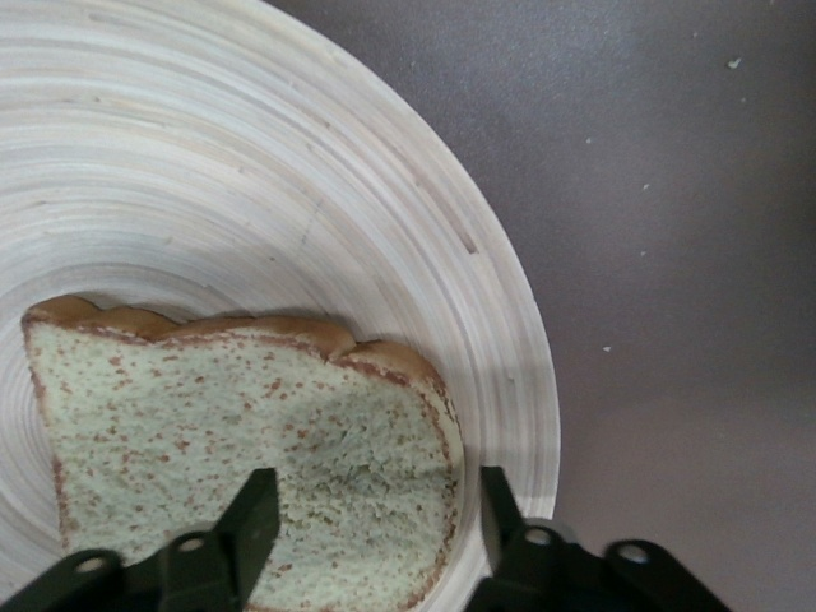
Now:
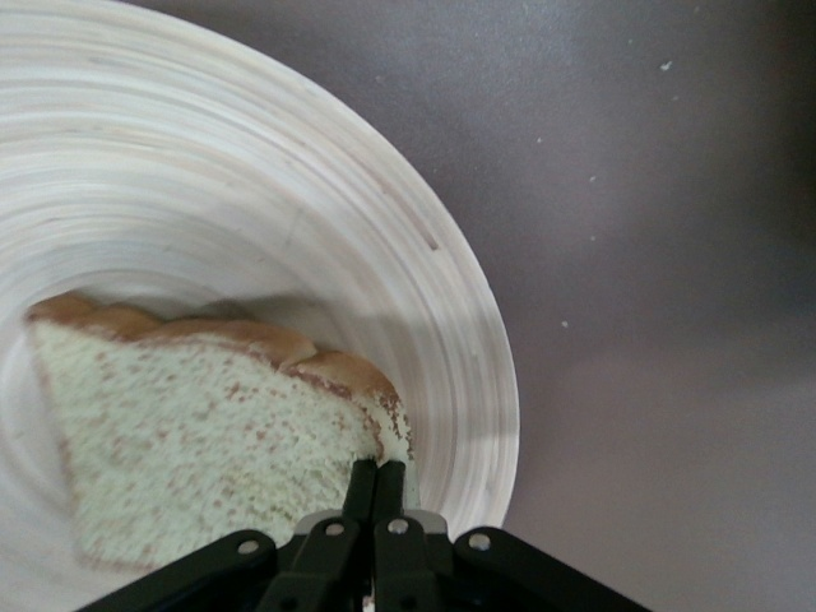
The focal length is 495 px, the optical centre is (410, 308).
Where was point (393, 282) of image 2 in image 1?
[421, 289]
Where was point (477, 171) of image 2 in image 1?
[517, 172]
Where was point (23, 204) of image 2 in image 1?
[9, 183]
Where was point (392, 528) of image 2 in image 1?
on the gripper
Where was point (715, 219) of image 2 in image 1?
[782, 238]
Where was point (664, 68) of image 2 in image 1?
[732, 66]
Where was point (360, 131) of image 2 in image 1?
[394, 111]
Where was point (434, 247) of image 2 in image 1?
[471, 251]
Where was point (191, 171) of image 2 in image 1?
[199, 153]
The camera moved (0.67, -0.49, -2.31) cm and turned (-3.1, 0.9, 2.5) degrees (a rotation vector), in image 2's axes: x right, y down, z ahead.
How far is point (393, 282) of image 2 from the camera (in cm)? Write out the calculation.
In image 1: (421, 289)
Lens distortion: small
Corrected for the turn = (421, 289) rotated by (3.1, -0.9, -2.5) degrees = (412, 262)
Shift in y = 262 - 282 = -20 px
Pixels from centre = 262 - 308 = -46 px
Depth = (focal length * move down - pixels from centre * move ahead) / shift = (495 * (-0.49) - (-46) * (-2.31)) / (-20) = (-242.55 - 106.26) / (-20) = -348.81 / (-20) = 17.4 cm
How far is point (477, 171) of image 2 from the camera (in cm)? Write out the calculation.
In image 1: (517, 172)
Lens distortion: small
Corrected for the turn = (517, 172) rotated by (3.1, -0.9, -2.5) degrees = (504, 139)
Shift in y = 139 - 171 = -32 px
Pixels from centre = 139 - 308 = -169 px
Depth = (focal length * move down - pixels from centre * move ahead) / shift = (495 * (-0.49) - (-169) * (-2.31)) / (-32) = (-242.55 - 390.39) / (-32) = -632.94 / (-32) = 19.8 cm
